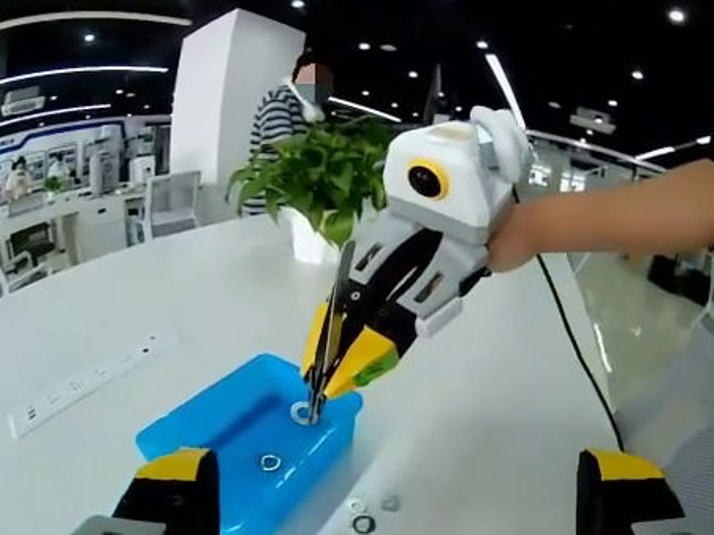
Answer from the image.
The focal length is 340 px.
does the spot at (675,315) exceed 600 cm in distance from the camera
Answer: no
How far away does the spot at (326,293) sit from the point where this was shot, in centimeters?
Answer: 61.5 cm
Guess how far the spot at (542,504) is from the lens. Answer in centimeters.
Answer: 19.9 cm
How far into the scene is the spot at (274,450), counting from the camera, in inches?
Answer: 10.3 in
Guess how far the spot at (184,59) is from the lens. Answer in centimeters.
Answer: 278.0 cm
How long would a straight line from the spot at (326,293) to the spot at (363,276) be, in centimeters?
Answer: 40.5 cm
